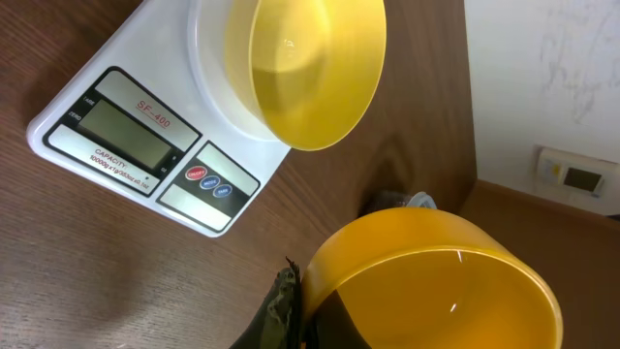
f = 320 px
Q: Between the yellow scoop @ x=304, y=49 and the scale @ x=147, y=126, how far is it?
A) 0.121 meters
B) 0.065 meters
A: A
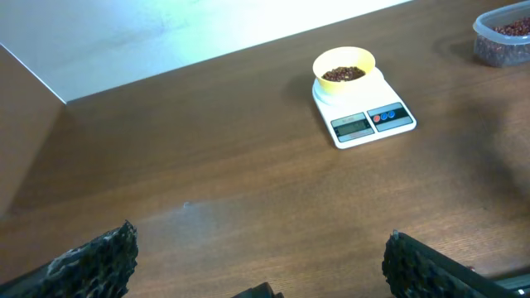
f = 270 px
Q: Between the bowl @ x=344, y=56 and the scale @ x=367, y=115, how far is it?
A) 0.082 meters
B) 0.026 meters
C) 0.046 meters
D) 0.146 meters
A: D
